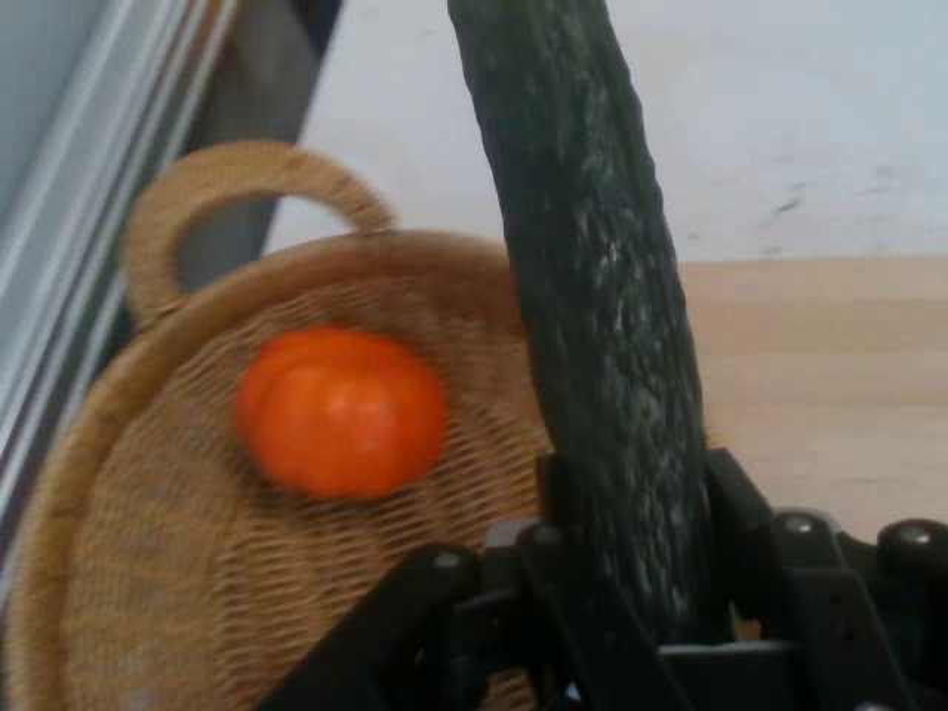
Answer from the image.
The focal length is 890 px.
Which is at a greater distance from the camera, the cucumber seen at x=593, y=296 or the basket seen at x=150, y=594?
basket
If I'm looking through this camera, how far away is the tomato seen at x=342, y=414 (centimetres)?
31.8
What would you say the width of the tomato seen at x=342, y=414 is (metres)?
0.081
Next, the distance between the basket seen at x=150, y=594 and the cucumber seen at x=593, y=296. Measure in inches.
10.6
